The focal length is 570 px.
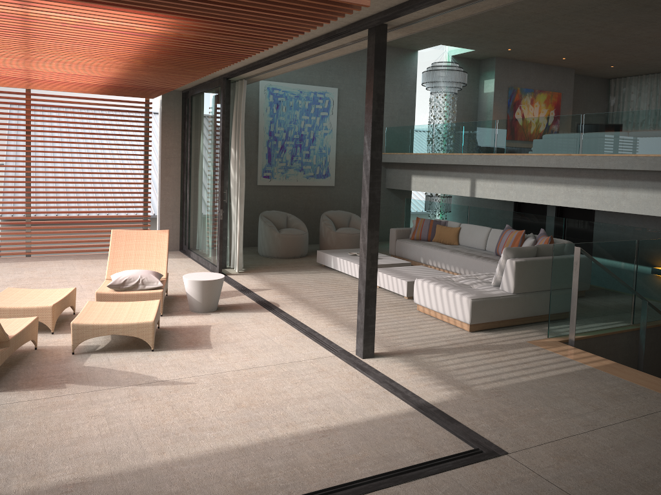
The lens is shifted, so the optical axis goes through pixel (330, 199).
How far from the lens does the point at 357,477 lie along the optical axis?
3205mm

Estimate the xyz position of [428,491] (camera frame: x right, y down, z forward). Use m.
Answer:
(0.53, 1.57, 3.06)

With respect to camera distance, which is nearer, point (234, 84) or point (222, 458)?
point (222, 458)

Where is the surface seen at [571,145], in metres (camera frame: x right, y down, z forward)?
(3.48, -0.78, 8.22)

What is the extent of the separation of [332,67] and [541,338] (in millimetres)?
7588

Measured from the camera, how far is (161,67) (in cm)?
658

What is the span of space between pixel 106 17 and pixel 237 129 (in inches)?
174

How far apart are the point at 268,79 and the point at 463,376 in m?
7.87

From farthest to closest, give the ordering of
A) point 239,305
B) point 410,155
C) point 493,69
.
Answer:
point 493,69 → point 410,155 → point 239,305

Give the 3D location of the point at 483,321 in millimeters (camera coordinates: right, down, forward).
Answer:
(1610, 1291, 6015)

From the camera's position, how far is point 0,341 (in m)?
4.46

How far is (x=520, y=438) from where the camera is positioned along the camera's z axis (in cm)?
369

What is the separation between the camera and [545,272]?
6385mm

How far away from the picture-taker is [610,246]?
246 inches

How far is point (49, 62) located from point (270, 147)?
5.23 m

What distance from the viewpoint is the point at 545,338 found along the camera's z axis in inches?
232

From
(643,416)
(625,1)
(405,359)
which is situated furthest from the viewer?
(625,1)

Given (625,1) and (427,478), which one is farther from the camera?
(625,1)

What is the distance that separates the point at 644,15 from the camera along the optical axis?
9.31m

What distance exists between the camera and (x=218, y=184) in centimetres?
852

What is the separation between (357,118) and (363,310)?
7672 mm

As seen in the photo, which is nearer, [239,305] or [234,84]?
[239,305]

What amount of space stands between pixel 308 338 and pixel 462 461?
99.0 inches
